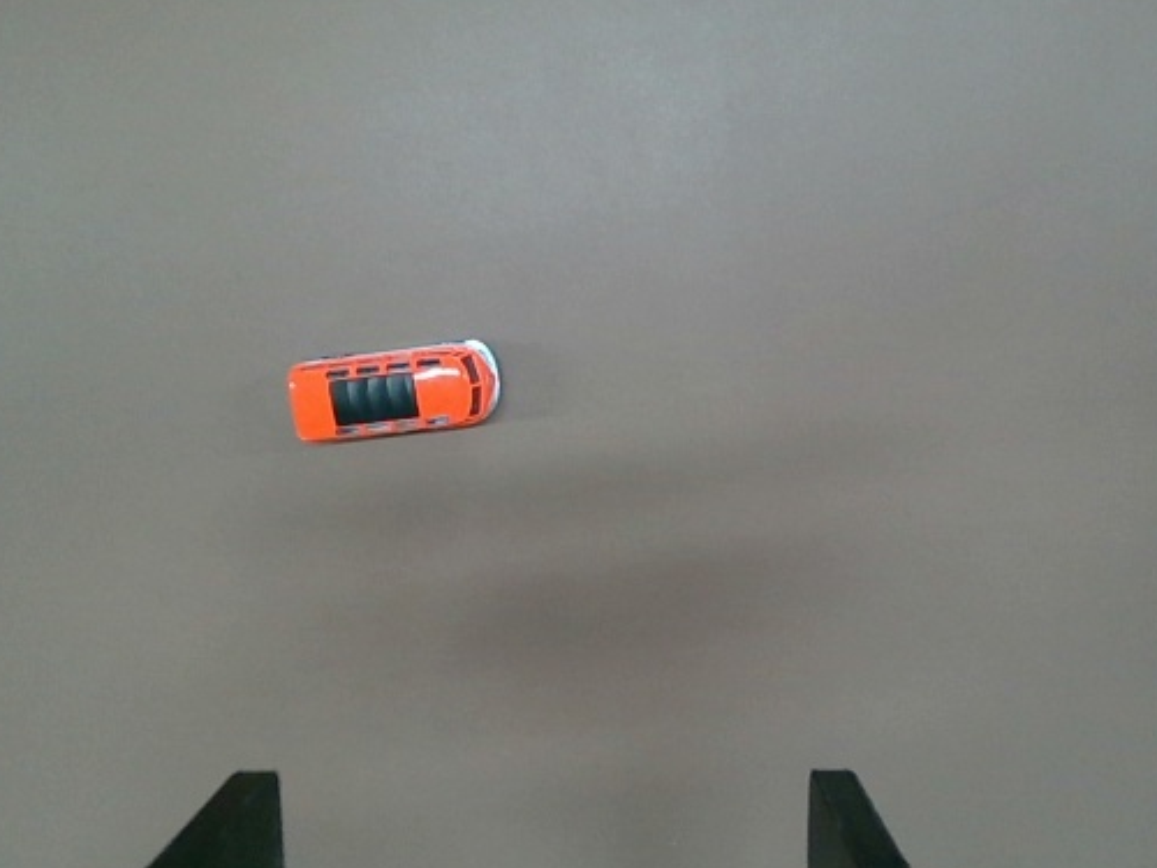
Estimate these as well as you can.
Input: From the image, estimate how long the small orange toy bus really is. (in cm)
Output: 12.5
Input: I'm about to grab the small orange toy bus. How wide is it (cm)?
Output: 4.9
